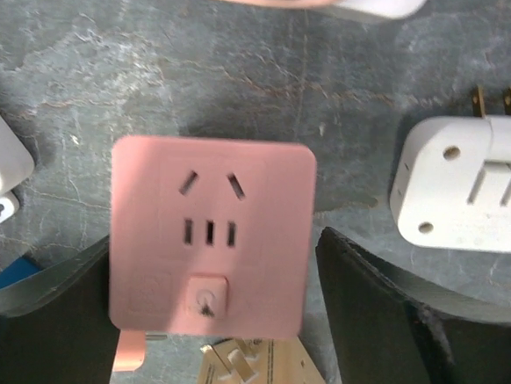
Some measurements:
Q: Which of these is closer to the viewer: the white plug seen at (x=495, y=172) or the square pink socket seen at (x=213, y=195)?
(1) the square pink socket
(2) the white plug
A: 1
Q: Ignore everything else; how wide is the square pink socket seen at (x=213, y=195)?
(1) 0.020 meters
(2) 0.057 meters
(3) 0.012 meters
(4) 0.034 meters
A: 2
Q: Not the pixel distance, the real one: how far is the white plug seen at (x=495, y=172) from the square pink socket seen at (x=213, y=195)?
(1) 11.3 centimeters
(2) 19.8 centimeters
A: 1
